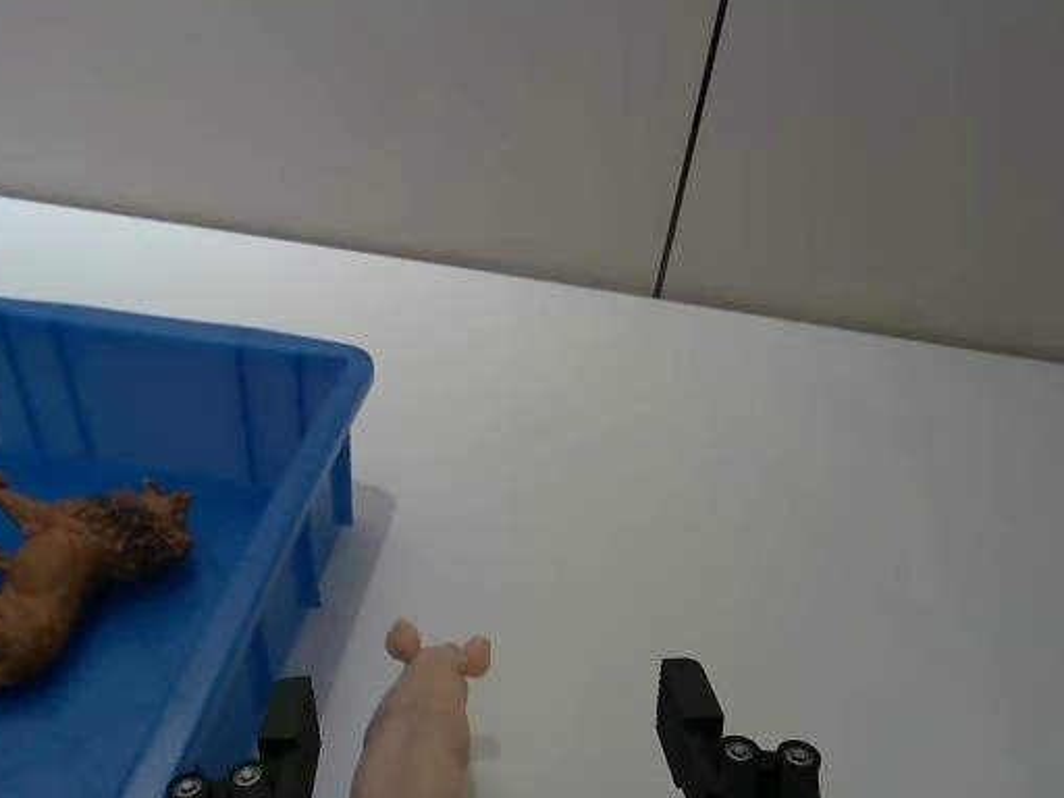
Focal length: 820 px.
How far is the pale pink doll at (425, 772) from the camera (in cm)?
20.9
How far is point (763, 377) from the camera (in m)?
0.465
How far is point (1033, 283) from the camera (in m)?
0.481
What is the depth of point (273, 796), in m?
0.147
